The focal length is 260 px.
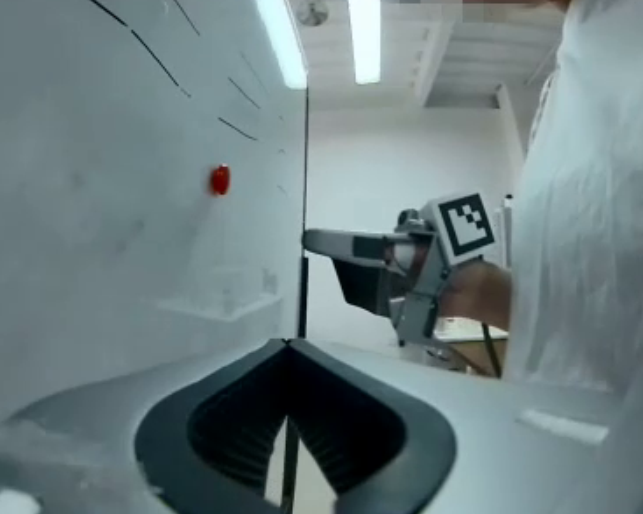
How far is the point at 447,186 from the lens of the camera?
8.545 feet

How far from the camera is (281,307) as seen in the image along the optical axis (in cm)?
52.6

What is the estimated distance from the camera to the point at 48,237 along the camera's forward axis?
0.273 feet

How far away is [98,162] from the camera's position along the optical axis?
104 mm

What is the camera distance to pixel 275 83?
0.389m

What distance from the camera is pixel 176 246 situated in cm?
18.4

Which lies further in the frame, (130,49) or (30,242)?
(130,49)

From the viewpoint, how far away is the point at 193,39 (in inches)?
6.25

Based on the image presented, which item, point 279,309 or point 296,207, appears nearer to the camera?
point 279,309

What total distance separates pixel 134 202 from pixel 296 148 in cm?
49.0

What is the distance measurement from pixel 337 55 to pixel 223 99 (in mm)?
2400

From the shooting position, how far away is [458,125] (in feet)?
8.655

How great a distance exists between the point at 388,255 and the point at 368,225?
7.917ft

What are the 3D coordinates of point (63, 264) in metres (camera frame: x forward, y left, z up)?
(0.093, 0.122, -0.010)

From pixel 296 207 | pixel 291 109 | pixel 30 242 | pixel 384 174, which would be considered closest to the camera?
pixel 30 242

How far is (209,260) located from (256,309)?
0.530ft

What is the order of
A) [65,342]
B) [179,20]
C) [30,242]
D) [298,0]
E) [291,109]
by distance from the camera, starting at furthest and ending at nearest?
[298,0] → [291,109] → [179,20] → [65,342] → [30,242]

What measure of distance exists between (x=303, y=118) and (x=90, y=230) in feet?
2.064

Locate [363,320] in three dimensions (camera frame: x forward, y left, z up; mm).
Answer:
(2579, -402, -602)

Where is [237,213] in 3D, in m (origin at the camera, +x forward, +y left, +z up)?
(0.289, 0.096, 0.049)

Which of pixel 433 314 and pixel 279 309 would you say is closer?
pixel 433 314

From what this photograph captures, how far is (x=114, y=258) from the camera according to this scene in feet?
0.415

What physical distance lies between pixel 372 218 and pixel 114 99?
262.1 centimetres
